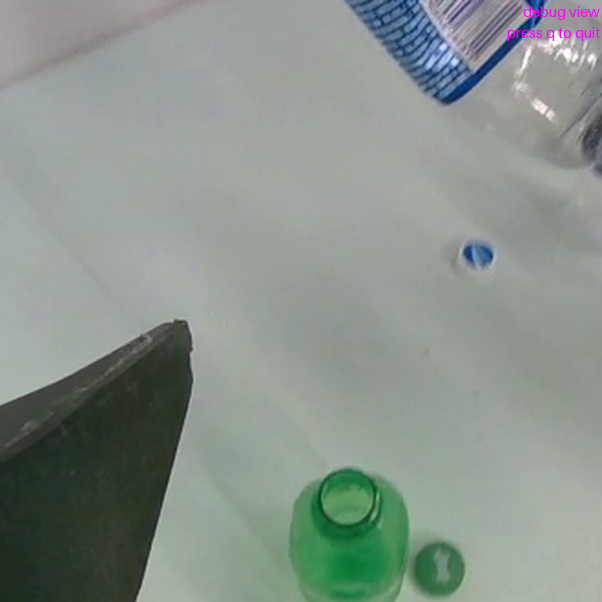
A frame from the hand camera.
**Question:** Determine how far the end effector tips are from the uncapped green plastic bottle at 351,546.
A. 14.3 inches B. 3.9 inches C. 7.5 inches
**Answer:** C

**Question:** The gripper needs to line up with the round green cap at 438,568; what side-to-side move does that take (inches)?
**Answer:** Right 0.8 inches.

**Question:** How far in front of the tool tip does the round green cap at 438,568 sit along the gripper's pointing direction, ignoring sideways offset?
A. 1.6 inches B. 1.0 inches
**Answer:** A

